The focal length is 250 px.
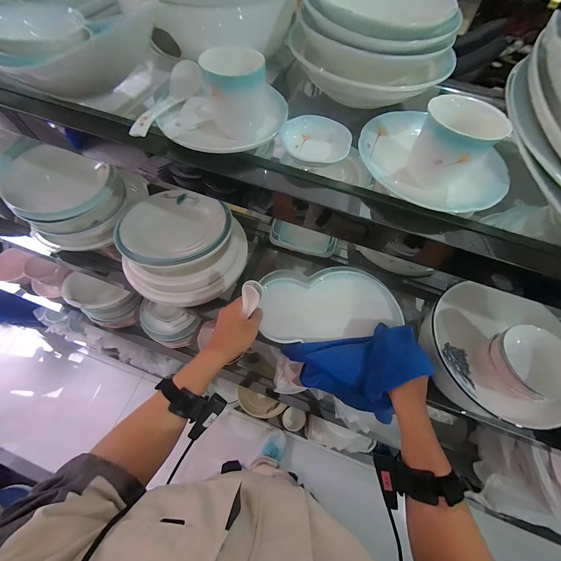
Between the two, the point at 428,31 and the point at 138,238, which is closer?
the point at 428,31

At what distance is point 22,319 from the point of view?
1344mm

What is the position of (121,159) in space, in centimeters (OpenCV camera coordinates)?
(-96.0, -73.0, 148.2)

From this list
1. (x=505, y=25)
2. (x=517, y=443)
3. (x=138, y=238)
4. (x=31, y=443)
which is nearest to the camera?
(x=138, y=238)

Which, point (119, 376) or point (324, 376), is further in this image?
point (119, 376)

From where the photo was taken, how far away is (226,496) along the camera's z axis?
0.931 feet

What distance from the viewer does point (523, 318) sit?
0.50 metres

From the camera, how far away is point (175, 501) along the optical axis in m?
0.28

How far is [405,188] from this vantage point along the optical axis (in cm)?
31.3

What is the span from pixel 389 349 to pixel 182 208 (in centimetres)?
54.8

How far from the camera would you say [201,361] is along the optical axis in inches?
16.07

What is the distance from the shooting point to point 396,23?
333 mm

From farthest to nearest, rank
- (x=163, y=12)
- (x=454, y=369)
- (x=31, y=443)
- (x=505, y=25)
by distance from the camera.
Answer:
(x=31, y=443) > (x=505, y=25) > (x=454, y=369) > (x=163, y=12)

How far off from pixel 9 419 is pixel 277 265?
68.38 inches

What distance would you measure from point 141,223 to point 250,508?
0.56 meters

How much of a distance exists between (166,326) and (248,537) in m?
0.69

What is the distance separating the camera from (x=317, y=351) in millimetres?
469

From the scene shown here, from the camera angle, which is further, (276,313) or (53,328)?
(53,328)

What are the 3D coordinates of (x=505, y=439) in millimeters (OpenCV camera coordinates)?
(605, 427, 660)

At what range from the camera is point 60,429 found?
1413 mm

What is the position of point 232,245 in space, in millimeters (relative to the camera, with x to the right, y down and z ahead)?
(-116, -84, 590)

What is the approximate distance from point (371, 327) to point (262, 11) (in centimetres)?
57.5

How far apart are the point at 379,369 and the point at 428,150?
13.02 inches
